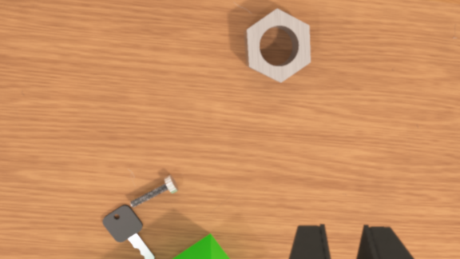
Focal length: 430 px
In the direction the gripper is pointing, how far off is the key at [127, 229]?

13.9 cm.

How far must I translate sideways so my jaws align with the bolt at [157, 191]?

8.4 cm left.

In this image, is the nut at [297, 40] less than 30 cm from the tips of the fingers?

Yes.

Would a 31 cm advance of the TCP along its approach vector fall short of the bolt at [157, 191]?

No.

Could you tell me how far to the left or right the key at [127, 229] is from the fingers?

10.7 cm left.

